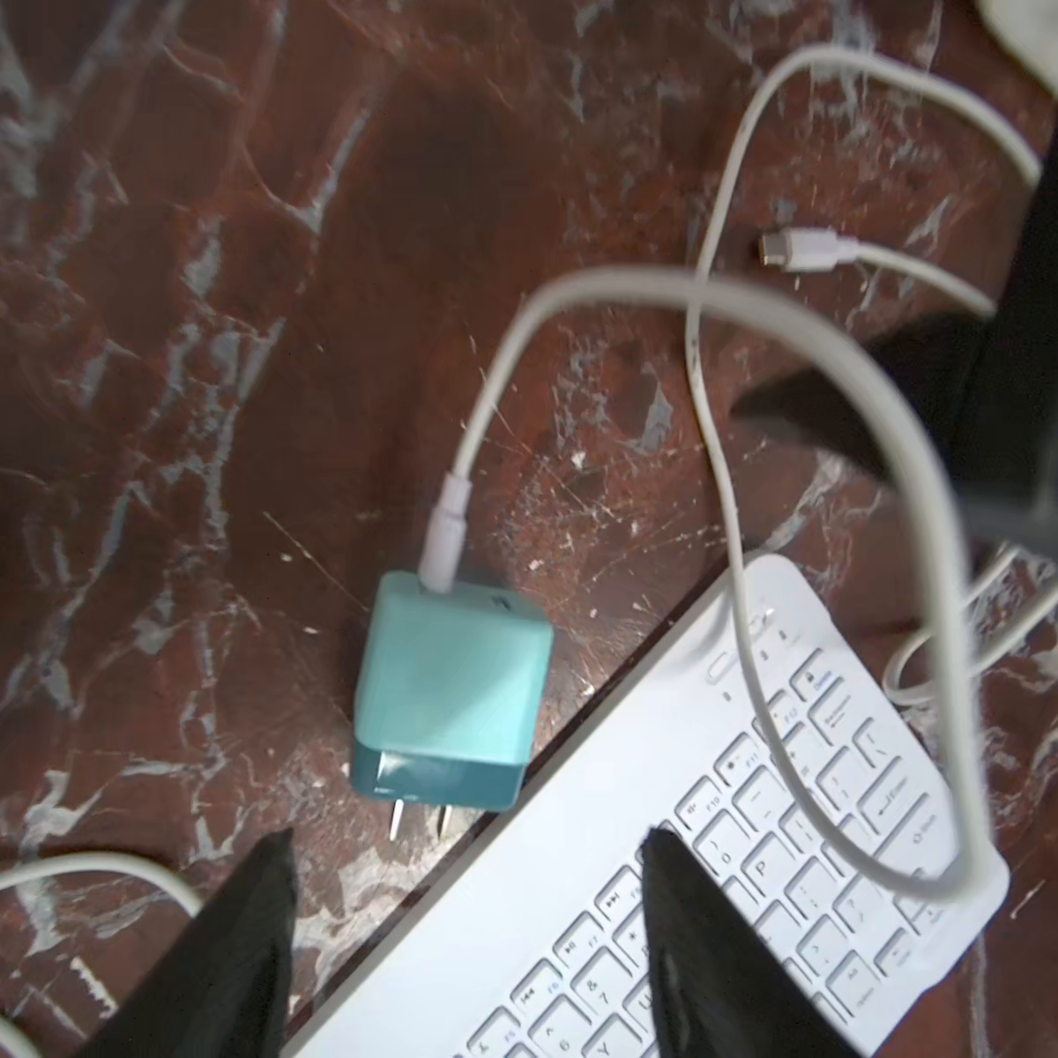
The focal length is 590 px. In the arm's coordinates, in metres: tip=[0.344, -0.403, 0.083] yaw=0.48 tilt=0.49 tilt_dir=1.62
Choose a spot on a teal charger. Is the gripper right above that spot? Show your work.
Teal charger: pixel (450, 687)
Going straight down, the gripper lands at: (431, 761)
Gap right in the image ≈ 0.004 m
Gap up in the image ≈ 0.016 m
Image right, in the arm's axes = (cos(yaw), sin(yaw)) = (cos(0.48), sin(0.48)) = (0.887, 0.462)
Image up, in the arm's axes = (-sin(yaw), cos(yaw)) = (-0.462, 0.887)
Move = gap right × image right + gap up × image up = 0.004 × (0.887, 0.462) + 0.016 × (-0.462, 0.887) = (-0.004, 0.016) m
Goal = tip + move = (0.344, -0.403) + (-0.004, 0.016) = (0.340, -0.387) m
Distance to move = √((-0.004)² + 0.016²) = 0.016 m
Lined up (within 0.02 m)? 0.016 < 0.02, so yes
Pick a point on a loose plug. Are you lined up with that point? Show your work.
Loose plug: pixel (808, 249)
Going straight down, the gripper lands at: (431, 761)
Gap right in the image ≈ 0.111 m
Gap up in the image ≈ 0.122 m
Image right, in the arm's axes = (cos(yaw), sin(yaw)) = (cos(0.48), sin(0.48)) = (0.887, 0.462)
Image up, in the arm's axes = (-sin(yaw), cos(yaw)) = (-0.462, 0.887)
Move = gap right × image right + gap up × image up = 0.111 × (0.887, 0.462) + 0.122 × (-0.462, 0.887) = (0.042, 0.159) m
Goal = tip + move = (0.344, -0.403) + (0.042, 0.159) = (0.386, -0.244) m
Distance to move = √(0.042² + 0.159²) = 0.164 m
Lined up (within 0.02 m)? 0.164 ≥ 0.02, so no
